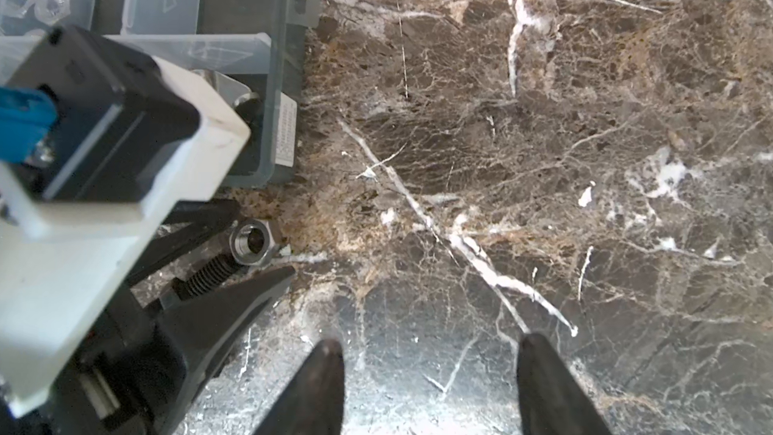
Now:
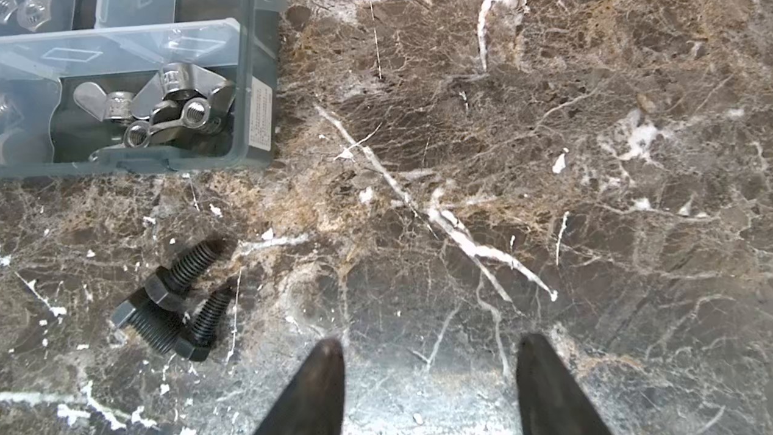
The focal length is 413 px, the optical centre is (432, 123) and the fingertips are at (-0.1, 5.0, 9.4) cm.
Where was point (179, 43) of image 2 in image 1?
[205, 52]
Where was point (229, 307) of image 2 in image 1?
[244, 322]
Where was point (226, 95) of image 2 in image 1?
[251, 108]
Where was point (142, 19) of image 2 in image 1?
[169, 25]
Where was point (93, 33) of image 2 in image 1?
[119, 39]
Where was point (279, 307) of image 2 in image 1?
[295, 325]
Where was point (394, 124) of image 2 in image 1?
[418, 145]
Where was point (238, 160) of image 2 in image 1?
[264, 179]
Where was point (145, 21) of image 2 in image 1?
[172, 28]
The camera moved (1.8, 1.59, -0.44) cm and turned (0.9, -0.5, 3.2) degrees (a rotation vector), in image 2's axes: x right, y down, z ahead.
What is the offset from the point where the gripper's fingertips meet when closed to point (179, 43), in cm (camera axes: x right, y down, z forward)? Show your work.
In image 1: (205, 52)
Lens distortion: small
With the camera's turn undone = (205, 52) rotated by (-0.9, 0.5, -3.2) degrees = (207, 72)
Shift in y = 72 - 43 = 29 px
Pixels from centre = 72 - 123 = -51 px
Depth = (focal length * move down - pixels from centre * move ahead) / shift = (413 * 1.59 - (-51) * (-0.44)) / 29 = (656.67 - 22.44) / 29 = 634.23 / 29 = 21.9 cm
Right of the camera: about -13.5 cm
Down from the camera: about -4.0 cm
Offset = (right, down, depth) - fingertips = (-13.5, -4.0, 21.9) - (-0.1, 5.0, 9.4) = (-13.4, -9.0, 12.5) cm
Between the fingers? no
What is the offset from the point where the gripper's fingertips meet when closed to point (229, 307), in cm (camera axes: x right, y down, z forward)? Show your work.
In image 1: (244, 322)
Lens distortion: small
With the camera's turn undone = (244, 322) rotated by (-0.9, 0.5, -3.2) degrees = (258, 339)
Shift in y = 339 - 307 = 32 px
Pixels from centre = 339 - 123 = 216 px
Depth = (focal length * move down - pixels from centre * move ahead) / shift = (413 * 1.59 - 216 * (-0.44)) / 32 = (656.67 - (-95.04)) / 32 = 751.71 / 32 = 23.5 cm
Right of the camera: about -11.6 cm
Down from the camera: about 9.8 cm
Offset = (right, down, depth) - fingertips = (-11.6, 9.8, 23.5) - (-0.1, 5.0, 9.4) = (-11.5, 4.8, 14.1) cm
Between the fingers? no
